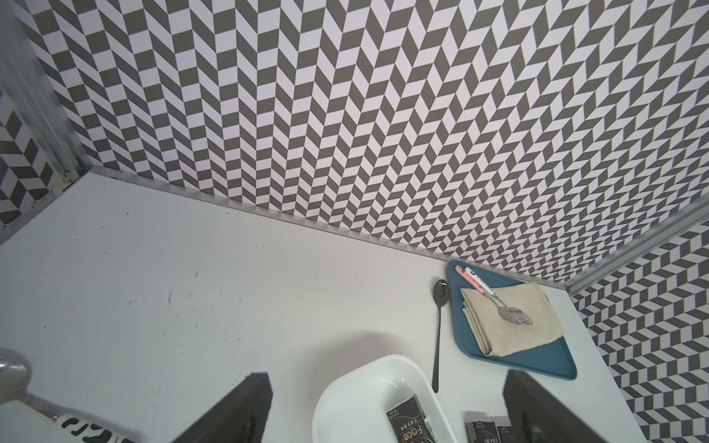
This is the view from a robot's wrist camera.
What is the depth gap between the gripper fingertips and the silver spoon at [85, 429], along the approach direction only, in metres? 0.08
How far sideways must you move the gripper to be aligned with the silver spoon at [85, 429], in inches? left 12
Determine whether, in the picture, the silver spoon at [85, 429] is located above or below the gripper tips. below
